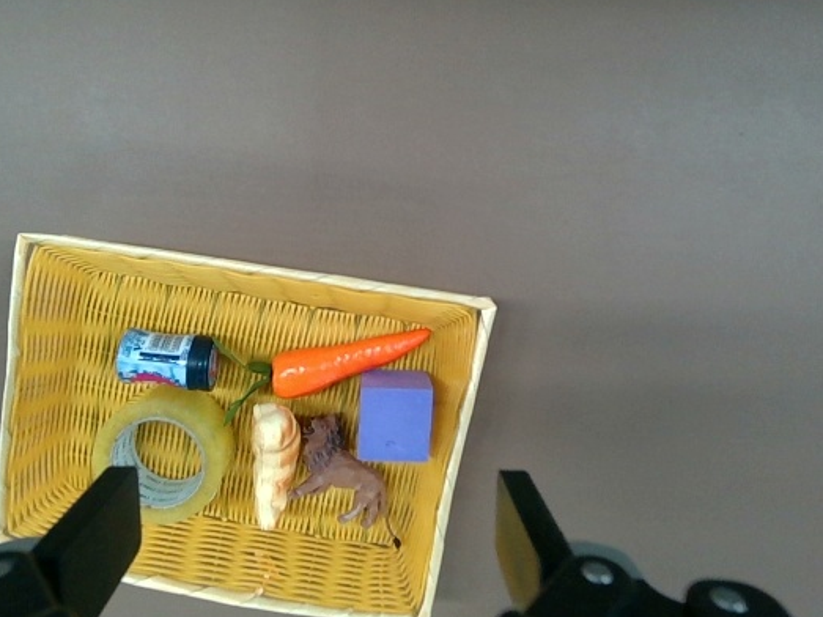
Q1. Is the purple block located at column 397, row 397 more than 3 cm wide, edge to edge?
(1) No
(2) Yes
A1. 2

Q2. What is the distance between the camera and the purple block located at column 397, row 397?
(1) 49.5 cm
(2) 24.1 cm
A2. 1

